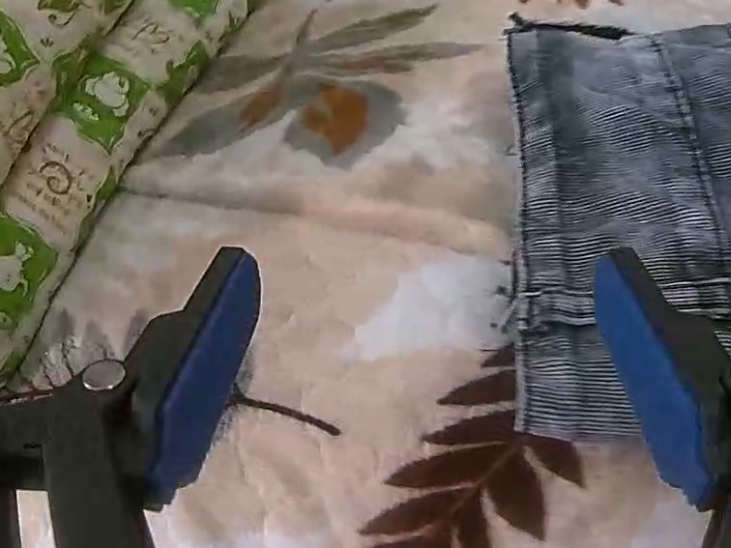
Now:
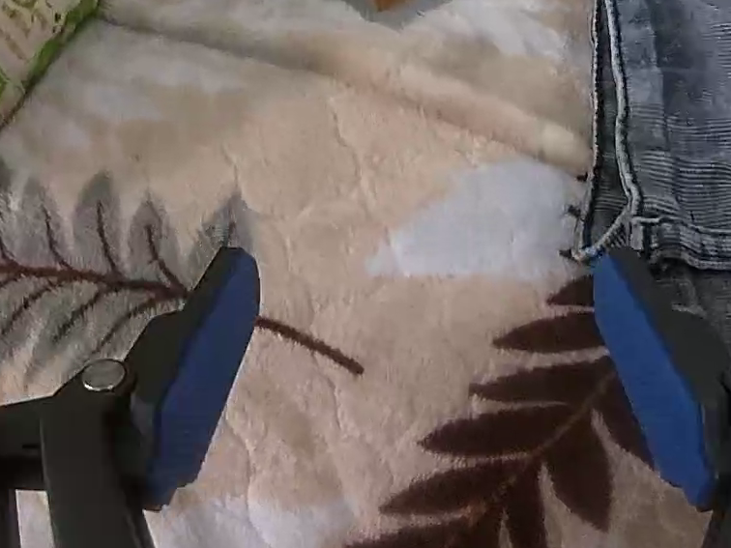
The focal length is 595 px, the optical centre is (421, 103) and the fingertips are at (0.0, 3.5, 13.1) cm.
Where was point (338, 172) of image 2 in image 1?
[311, 288]
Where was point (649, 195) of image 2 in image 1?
[538, 272]
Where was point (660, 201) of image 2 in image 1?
[548, 276]
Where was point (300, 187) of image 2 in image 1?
[283, 302]
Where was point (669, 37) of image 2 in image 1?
[566, 130]
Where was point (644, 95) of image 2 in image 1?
[540, 188]
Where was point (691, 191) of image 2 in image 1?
[583, 261]
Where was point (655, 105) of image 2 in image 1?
[550, 195]
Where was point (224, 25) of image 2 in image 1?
[215, 185]
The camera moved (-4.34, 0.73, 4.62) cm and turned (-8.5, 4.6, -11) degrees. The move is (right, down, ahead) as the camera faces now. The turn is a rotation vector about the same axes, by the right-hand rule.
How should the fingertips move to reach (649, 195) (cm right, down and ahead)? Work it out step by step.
Match in image 1: (538, 272)
Lens distortion: large, but it has little effect on this depth
Without the rotation = (538, 272) rotated by (8.5, -4.6, 11) degrees = (462, 193)
Disparity in x = 462 - 649 = -187 px
Pixels from centre = 462 - 421 = 41 px
Depth = (focal length * move right - pixels from centre * move ahead) / disparity = (595 * (-4.34) - 41 * 4.62) / (-187) = (-2582.3 - 189.42) / (-187) = -2771.72 / (-187) = 14.8 cm
Right of the camera ≈ 6.0 cm
Down from the camera ≈ 2.4 cm
From the fingertips = (right, down, depth) - fingertips = (6.0, 2.4, 14.8) - (0.0, 3.5, 13.1) = (6.0, -1.1, 1.7) cm
Would closing now pinch that exact spot? no
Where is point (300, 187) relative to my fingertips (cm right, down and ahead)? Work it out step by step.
Match in image 1: (283, 302)
Lens distortion: too large to triangulate
Depth by eye ≈ 16.3 cm
Right of the camera = (x - centre x) * depth / focal length = (300 - 421) * 16.3 / 595 = -3.3 cm
Down from the camera = (y - centre y) * depth / focal length = (187 - 103) * 16.3 / 595 = 2.3 cm
From the fingertips = (right, down, depth) - fingertips = (-3.3, 2.3, 16.3) - (0.0, 3.5, 13.1) = (-3.3, -1.2, 3.2) cm
Would closing now pinch that exact spot? no
